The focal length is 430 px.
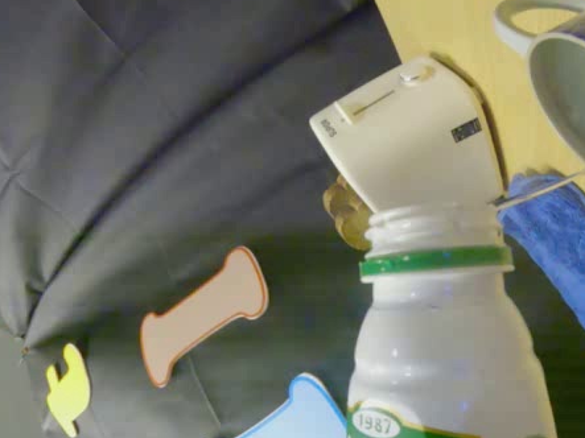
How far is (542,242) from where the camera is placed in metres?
0.353

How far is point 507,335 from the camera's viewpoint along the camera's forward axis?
81mm

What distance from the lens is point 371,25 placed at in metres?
0.715

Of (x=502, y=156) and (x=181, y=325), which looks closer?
(x=502, y=156)

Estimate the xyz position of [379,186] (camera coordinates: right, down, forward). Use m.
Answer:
(0.092, -0.040, 0.452)

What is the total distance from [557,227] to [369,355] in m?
0.315

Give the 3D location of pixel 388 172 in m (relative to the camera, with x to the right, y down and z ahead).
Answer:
(0.099, -0.057, 0.442)

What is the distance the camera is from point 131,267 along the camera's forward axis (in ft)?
2.980

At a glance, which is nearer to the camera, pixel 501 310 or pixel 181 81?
pixel 501 310

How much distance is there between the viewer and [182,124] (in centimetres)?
78.6

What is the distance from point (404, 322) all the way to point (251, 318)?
0.608 meters

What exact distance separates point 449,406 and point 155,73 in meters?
0.666

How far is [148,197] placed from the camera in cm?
94.8

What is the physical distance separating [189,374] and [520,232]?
59.9 centimetres

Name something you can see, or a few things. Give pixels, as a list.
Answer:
- white water bottle (453, 425)

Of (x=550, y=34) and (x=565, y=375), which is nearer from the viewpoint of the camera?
(x=550, y=34)

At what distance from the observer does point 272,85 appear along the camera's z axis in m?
0.788

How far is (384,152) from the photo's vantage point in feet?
1.405
